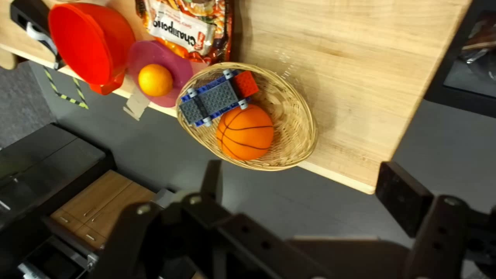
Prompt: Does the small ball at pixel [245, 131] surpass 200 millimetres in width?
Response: nope

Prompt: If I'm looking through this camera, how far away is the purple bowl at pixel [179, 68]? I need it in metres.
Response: roughly 0.469 metres

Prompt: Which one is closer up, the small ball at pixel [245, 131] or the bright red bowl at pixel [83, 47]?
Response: the small ball

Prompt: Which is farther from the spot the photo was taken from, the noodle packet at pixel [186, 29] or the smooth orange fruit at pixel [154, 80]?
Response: the smooth orange fruit

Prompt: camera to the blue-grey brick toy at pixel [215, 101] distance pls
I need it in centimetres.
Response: roughly 39.3 centimetres

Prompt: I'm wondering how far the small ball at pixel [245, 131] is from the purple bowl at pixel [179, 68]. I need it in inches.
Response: roughly 6.7 inches

